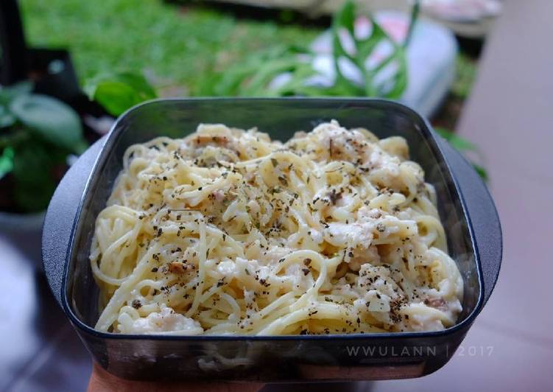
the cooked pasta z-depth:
42.2 cm
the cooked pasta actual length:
16.9 cm
